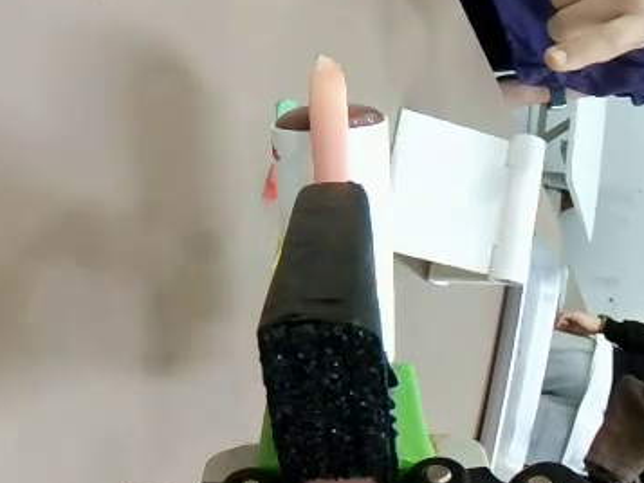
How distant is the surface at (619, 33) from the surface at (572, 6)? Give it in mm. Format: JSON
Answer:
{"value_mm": 38}
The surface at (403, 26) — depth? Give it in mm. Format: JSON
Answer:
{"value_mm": 440}
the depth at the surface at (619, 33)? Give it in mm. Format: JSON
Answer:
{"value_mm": 402}
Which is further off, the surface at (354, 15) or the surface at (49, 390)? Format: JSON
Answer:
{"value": "surface at (354, 15)"}
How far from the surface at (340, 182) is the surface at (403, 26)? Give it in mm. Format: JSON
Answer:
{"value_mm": 318}
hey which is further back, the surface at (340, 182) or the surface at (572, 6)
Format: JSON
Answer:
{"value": "surface at (572, 6)"}
